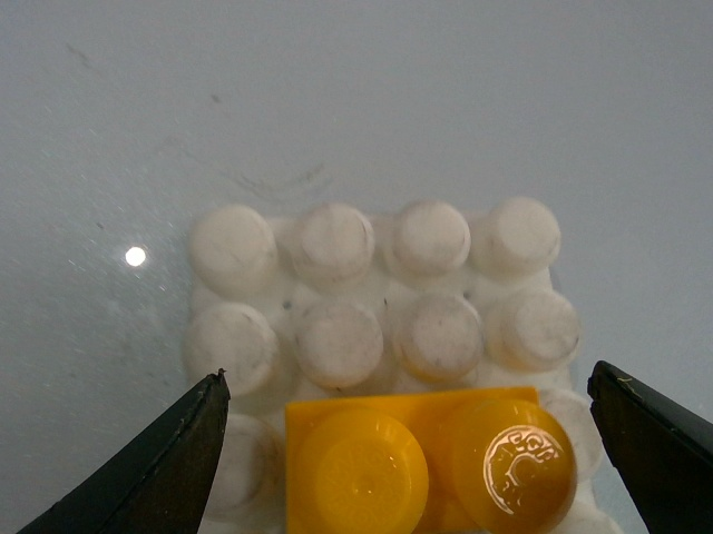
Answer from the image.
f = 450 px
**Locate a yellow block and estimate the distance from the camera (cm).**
(429, 463), 10.0 cm

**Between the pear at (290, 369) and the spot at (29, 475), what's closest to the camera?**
I don't see the pear anywhere in the frame.

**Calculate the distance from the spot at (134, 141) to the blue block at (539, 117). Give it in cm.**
This photo doesn't show any blue block.

